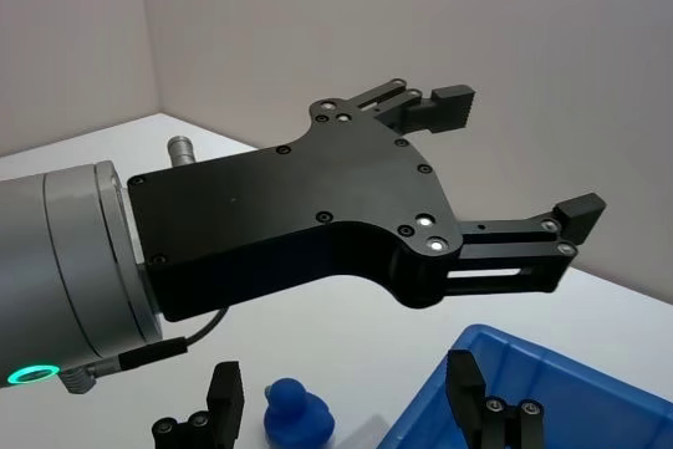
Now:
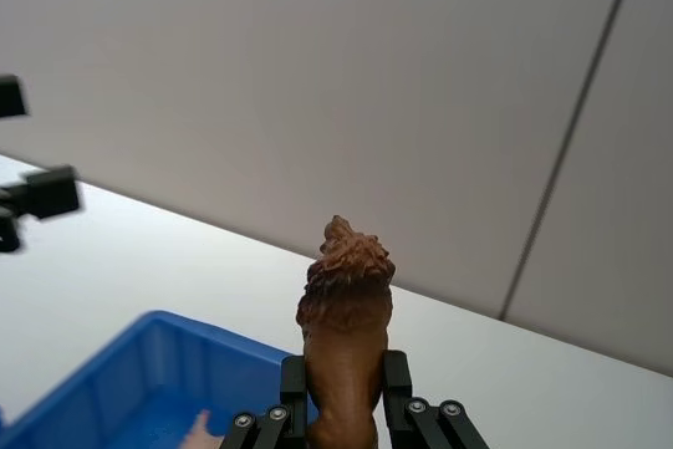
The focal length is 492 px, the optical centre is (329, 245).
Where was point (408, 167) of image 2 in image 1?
out of view
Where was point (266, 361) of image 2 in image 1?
[622, 398]
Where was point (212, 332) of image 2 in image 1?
[549, 357]
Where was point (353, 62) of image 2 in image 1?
out of view
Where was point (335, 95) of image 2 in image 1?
[652, 88]
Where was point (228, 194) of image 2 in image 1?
[485, 193]
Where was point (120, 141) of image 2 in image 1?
hidden
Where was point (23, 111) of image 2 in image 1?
[463, 124]
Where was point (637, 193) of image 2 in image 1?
out of view
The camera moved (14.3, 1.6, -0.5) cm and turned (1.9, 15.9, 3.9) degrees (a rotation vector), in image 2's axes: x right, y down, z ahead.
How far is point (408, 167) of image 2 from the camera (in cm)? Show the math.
In image 1: out of view, so can't triangulate
Depth by eye ≈ 50.3 cm
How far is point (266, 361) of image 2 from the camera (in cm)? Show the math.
In image 1: (622, 398)
Lens distortion: small
With the camera's turn undone = (622, 398) rotated by (-1.9, -15.9, -3.9) degrees = (470, 384)
Disparity in x = 470 − 266 = 204 px
Pixels from centre = 470 − 329 = 141 px
Depth = (focal length × move right − pixels from centre × move ahead) ÷ disparity = (492 × 14.3 − 141 × (-0.5)) ÷ 204 = (7035.6 − (-70.5)) ÷ 204 = 7106.1 ÷ 204 = 34.8 cm
